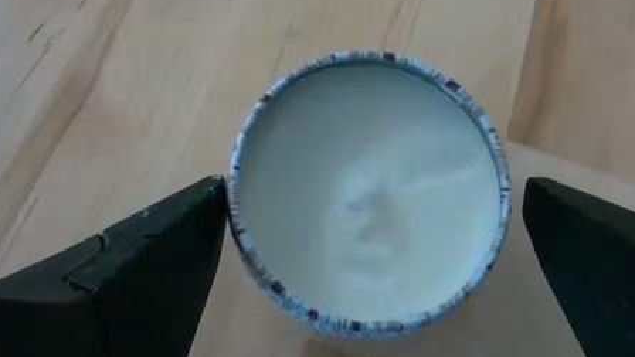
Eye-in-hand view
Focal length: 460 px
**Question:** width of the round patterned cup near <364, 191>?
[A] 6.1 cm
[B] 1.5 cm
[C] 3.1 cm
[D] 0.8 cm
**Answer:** [A]

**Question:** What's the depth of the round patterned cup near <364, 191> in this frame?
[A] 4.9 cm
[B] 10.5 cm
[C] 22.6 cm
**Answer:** [B]

